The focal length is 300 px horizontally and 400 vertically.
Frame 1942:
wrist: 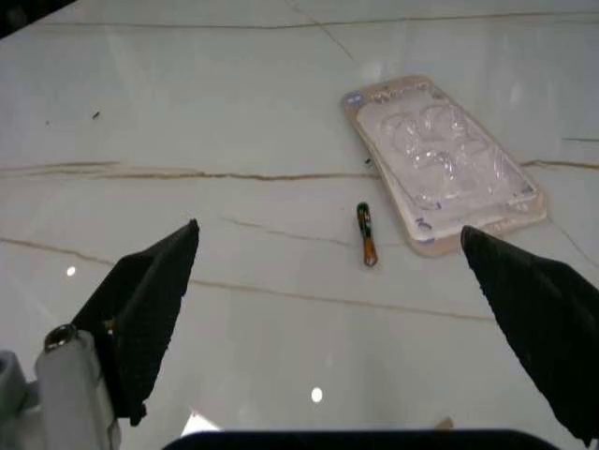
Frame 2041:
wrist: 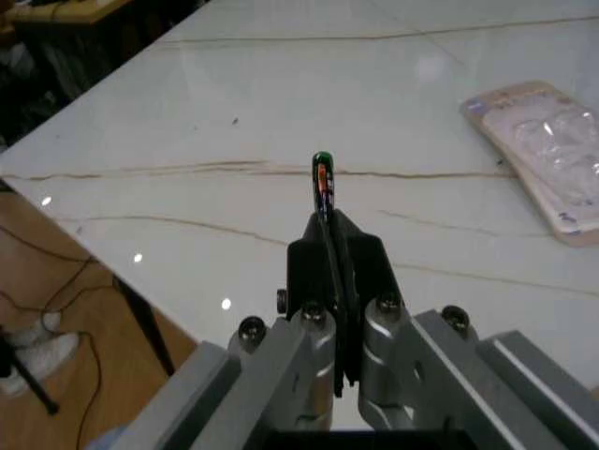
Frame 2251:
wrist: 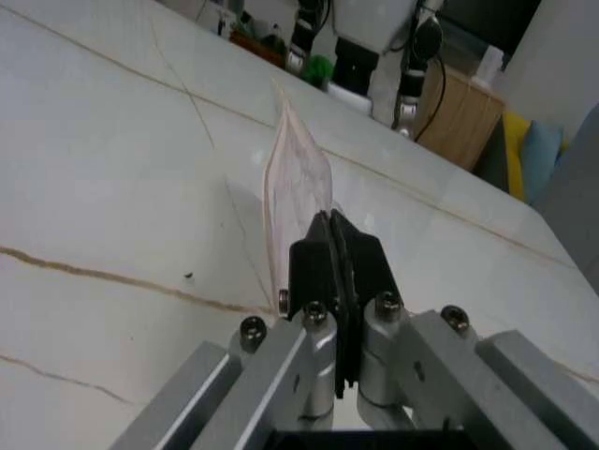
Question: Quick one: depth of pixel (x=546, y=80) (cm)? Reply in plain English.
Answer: Close to 188.8 cm.

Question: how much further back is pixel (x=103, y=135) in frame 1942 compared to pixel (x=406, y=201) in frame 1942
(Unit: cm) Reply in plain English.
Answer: My estimate is 11.7 cm.

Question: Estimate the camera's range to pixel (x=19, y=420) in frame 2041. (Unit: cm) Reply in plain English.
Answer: The depth is 124.7 cm.

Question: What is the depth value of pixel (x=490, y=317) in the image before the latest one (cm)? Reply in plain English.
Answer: Around 23.3 cm.

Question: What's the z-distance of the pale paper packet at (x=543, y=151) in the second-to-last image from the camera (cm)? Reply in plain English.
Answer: I'd say 29.6 cm.

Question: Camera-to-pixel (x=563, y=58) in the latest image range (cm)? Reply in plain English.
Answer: 182.7 cm from the camera.

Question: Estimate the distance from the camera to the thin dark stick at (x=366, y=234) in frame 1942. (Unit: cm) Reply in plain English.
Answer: That's 23.3 cm.

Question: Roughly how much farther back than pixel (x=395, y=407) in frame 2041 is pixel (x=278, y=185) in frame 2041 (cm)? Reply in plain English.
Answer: Estimated 27.1 cm.

